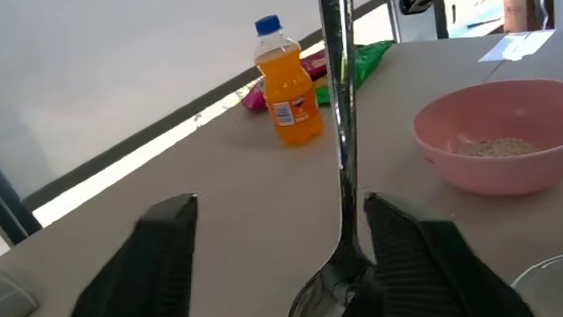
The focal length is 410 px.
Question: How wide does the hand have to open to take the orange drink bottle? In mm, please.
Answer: 55

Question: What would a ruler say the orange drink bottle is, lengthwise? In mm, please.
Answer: 155

